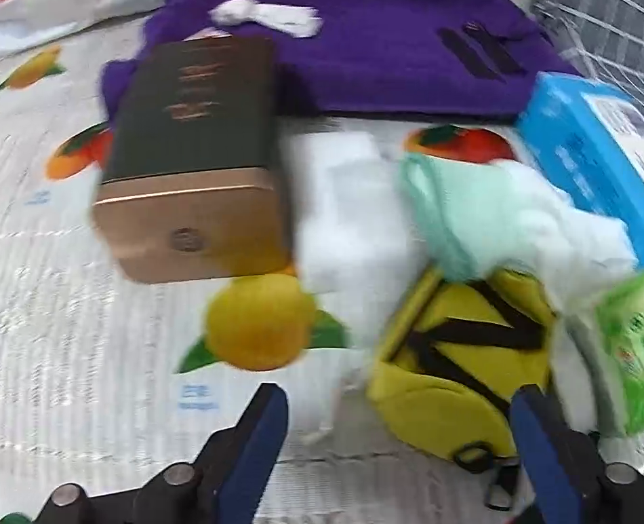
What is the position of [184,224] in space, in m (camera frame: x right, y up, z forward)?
(-0.057, 0.016, 0.164)

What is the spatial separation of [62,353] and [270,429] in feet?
0.447

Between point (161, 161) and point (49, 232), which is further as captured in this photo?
point (49, 232)

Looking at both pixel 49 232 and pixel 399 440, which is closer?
pixel 399 440

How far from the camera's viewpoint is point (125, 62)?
0.228 m

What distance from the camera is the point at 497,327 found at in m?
0.159

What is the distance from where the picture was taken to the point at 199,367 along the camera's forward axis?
0.176 m

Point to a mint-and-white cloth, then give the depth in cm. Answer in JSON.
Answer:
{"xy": [474, 214], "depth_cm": 16.7}

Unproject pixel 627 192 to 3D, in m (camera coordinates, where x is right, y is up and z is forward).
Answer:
(0.165, 0.042, 0.183)

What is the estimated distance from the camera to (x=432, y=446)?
0.149 metres

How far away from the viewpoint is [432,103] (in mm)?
254

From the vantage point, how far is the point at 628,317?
157 mm

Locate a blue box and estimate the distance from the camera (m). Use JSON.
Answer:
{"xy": [617, 166], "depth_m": 0.190}

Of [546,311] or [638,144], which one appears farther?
[638,144]

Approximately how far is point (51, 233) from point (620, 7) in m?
0.562

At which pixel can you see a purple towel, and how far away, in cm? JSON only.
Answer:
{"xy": [379, 44], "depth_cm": 32.2}

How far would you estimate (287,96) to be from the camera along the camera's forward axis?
249 millimetres

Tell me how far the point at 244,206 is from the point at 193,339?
0.219ft

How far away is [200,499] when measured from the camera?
2.75 inches

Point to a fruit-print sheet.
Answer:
(34, 356)

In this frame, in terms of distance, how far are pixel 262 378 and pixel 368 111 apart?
0.612ft
